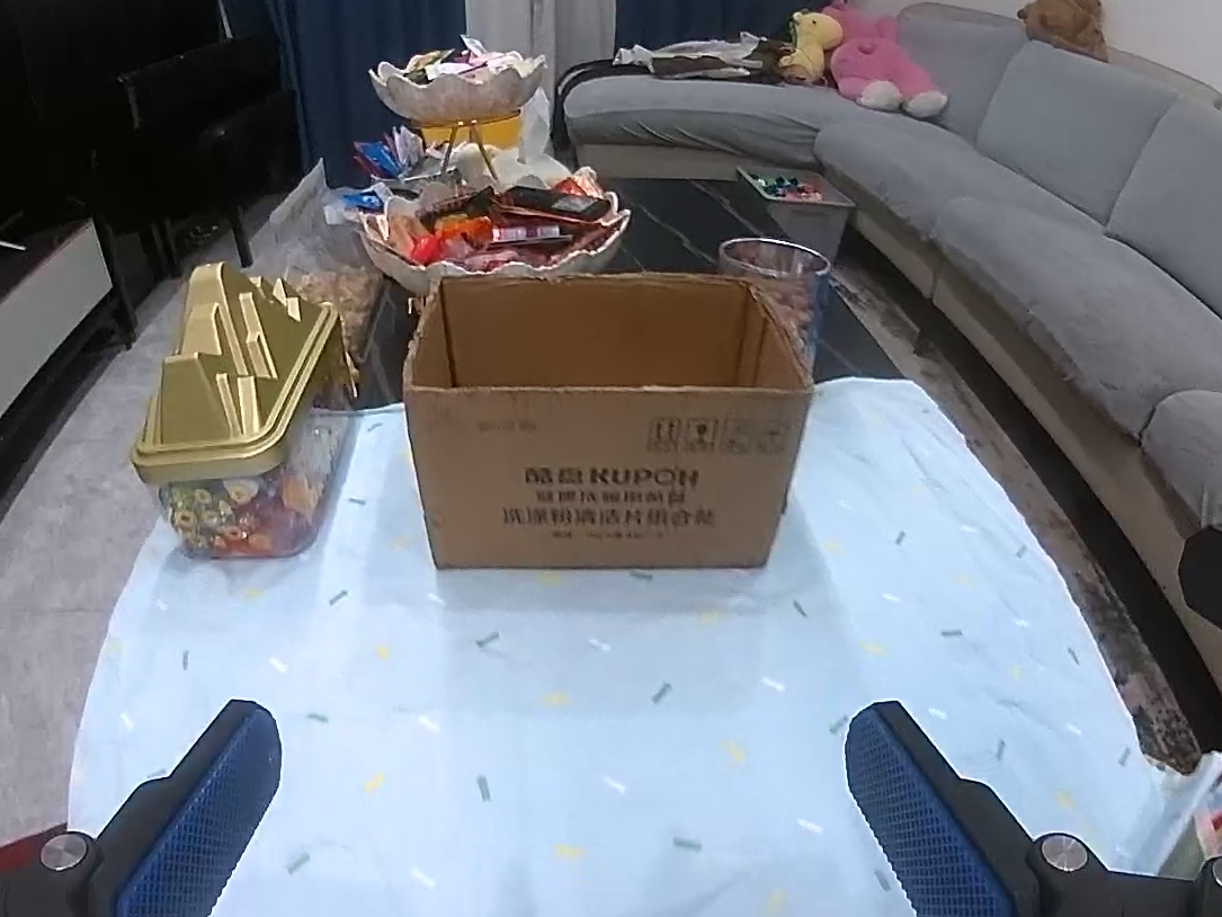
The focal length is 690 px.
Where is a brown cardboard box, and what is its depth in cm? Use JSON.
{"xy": [617, 418], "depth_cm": 38.4}
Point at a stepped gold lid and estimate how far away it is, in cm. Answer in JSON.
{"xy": [255, 346], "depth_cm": 44.9}
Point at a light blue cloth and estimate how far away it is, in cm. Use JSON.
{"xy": [561, 860], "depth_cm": 33.0}
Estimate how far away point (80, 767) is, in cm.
35.0
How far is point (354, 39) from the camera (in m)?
2.111
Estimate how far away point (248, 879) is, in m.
0.312
